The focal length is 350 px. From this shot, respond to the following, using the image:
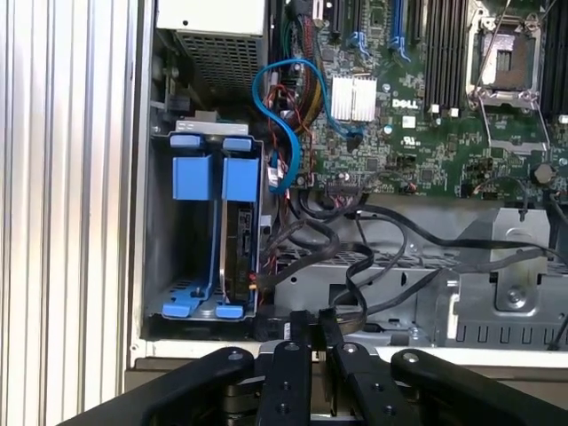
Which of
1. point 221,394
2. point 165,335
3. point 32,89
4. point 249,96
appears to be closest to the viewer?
point 221,394

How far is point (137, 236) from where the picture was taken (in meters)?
0.20

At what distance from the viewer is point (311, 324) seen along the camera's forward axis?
0.457ft

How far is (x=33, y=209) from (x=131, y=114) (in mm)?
138

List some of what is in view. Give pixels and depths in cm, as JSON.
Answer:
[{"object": "disk", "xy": [240, 240], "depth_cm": 22.4}, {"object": "motherboard", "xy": [426, 134], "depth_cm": 35.8}]

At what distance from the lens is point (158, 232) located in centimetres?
24.2

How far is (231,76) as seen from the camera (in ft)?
0.90

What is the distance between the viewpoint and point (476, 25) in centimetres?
35.4

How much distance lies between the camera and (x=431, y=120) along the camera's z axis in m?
0.36

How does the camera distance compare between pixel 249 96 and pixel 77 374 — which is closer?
pixel 249 96

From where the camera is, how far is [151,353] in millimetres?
205

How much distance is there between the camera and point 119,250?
1.181ft

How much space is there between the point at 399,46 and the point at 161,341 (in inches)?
13.09

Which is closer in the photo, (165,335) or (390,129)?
(165,335)

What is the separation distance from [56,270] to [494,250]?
0.41 meters

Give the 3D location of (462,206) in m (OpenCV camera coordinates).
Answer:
(0.193, -0.012, 0.376)

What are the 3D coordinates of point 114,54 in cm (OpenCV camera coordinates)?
(-17.1, -16.6, 35.4)

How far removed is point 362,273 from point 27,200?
335 mm
